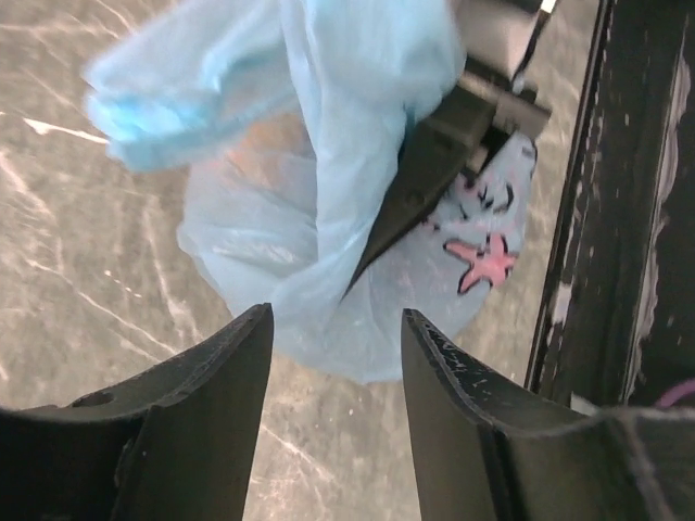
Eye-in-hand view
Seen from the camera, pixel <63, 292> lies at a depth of 353 millimeters.
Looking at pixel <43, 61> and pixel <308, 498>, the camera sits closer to pixel <308, 498>.
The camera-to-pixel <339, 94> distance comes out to 158 millimeters.
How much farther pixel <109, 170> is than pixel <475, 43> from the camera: 206 millimeters.
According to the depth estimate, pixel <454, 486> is 72 millimeters from the camera.
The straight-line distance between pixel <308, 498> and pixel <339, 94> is 278 millimeters.
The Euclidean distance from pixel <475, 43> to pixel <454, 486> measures 149 millimeters.
